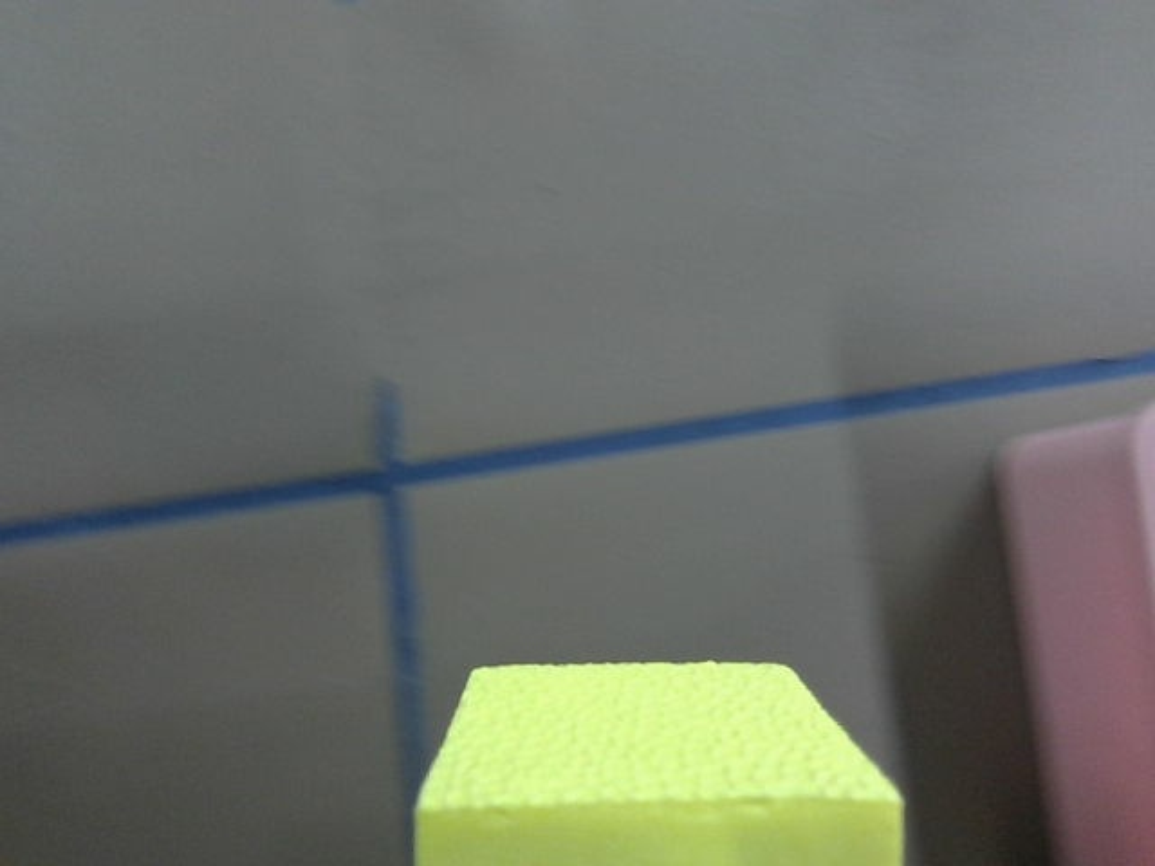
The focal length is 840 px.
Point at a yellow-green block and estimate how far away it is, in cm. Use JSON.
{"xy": [571, 765], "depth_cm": 9.0}
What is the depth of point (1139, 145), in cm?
34.9
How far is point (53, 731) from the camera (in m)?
0.326
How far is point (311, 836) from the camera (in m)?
0.329
